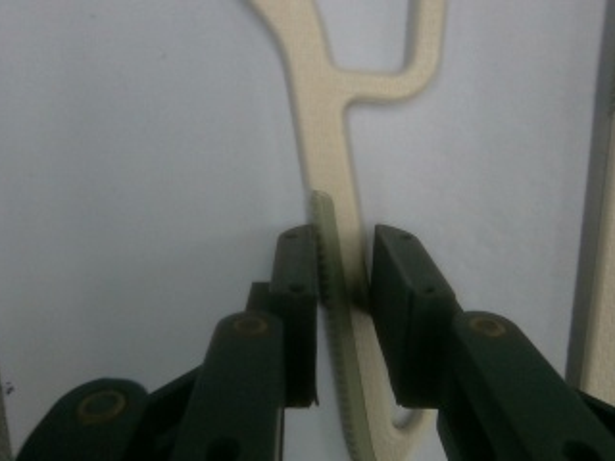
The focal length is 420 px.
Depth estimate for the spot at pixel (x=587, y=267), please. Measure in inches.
3.6
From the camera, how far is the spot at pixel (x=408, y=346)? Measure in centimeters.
7.0
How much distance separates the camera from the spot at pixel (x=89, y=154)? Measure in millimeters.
104
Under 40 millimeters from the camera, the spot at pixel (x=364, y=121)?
nope
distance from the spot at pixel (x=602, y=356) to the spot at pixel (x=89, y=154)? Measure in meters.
0.130
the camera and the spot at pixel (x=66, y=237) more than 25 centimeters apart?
nope
